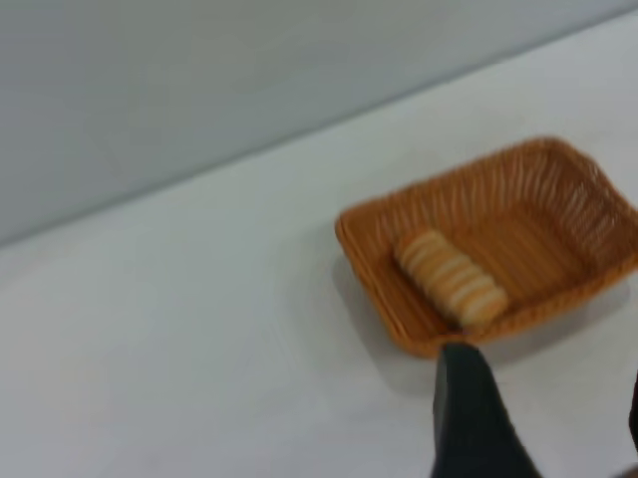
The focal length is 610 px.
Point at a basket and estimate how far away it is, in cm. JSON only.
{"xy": [557, 190], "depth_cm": 72.0}
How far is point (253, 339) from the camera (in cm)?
67.3
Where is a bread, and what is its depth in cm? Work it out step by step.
Position in the image: (450, 280)
Endpoints: (429, 299), (470, 258)
Apparent size = √((470 - 429)² + (299 - 258)²) = 58 px
Real size ≈ 6.3 cm
Distance = focal length × real size / apparent size = 610 × 6.3 / 58 = 66.3 cm
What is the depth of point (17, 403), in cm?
64.6
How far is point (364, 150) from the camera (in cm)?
84.3
